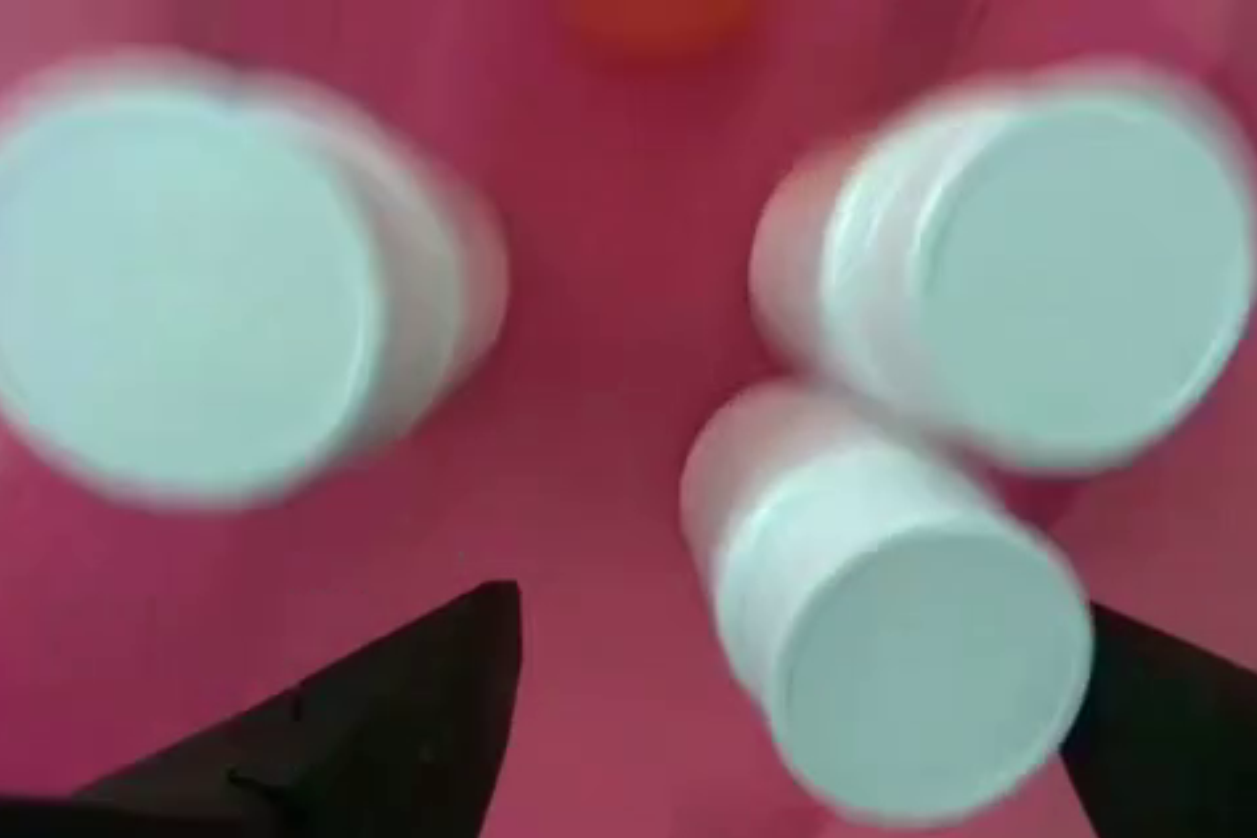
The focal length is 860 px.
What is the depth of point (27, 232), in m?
0.069
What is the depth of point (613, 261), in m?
0.144
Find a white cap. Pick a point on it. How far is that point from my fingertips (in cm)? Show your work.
Where the fingertips would meet: at (793, 636), depth: about 11.0 cm
White cap: at (900, 605), depth: about 8.4 cm
Forward = object depth - fingertip depth = 8.4 - 11.0 = -2.6 cm
Right of the fingertips: about 0.8 cm
Down from the fingertips: about -0.7 cm
Total distance = sqrt(forward^2 + right^2 + down^2) = sqrt((-2.6)^2 + 0.8^2 + (-0.7)^2) = 2.8 cm
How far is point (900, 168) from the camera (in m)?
0.087
